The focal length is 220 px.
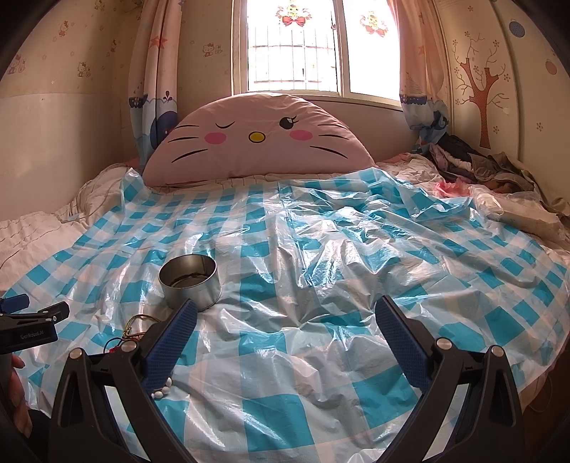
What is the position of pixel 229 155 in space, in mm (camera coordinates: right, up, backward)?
(-256, 383, -912)

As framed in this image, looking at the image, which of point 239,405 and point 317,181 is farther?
point 317,181

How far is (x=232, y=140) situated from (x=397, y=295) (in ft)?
2.99

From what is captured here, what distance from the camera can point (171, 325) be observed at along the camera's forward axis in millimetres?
80

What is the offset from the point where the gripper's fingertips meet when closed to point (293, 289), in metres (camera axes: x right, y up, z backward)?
(0.008, -0.031, -0.166)

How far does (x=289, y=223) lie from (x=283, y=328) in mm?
313

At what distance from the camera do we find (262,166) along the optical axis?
93.3 centimetres

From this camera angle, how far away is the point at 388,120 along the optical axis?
3.692ft

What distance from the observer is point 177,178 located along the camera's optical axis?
91.0 cm

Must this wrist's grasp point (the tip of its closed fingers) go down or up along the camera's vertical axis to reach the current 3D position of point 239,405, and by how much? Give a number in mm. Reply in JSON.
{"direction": "down", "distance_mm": 105}

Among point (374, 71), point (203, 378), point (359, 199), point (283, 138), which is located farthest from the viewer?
point (374, 71)

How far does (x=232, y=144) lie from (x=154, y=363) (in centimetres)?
98.2

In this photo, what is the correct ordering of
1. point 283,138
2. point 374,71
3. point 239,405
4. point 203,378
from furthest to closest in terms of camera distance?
point 374,71
point 283,138
point 203,378
point 239,405

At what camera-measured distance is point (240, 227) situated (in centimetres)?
51.0

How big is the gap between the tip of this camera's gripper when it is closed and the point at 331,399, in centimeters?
11.1

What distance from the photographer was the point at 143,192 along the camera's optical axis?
0.78 meters

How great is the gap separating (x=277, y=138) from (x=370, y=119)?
2.174ft

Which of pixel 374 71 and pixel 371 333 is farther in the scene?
pixel 374 71

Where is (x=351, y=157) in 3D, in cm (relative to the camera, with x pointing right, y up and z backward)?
(29.6, 37.8, -92.1)

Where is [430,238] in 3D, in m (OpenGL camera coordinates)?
(0.296, 0.003, -0.379)

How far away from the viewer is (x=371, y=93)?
46.47 inches

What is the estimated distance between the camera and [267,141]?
899mm

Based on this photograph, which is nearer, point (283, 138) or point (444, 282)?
point (444, 282)

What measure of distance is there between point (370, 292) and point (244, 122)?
91.8 cm

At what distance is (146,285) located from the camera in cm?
31.7

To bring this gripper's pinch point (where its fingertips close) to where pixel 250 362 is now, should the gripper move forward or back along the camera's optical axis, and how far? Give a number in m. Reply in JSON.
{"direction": "forward", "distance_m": 0.062}

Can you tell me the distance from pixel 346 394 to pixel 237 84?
149.1cm
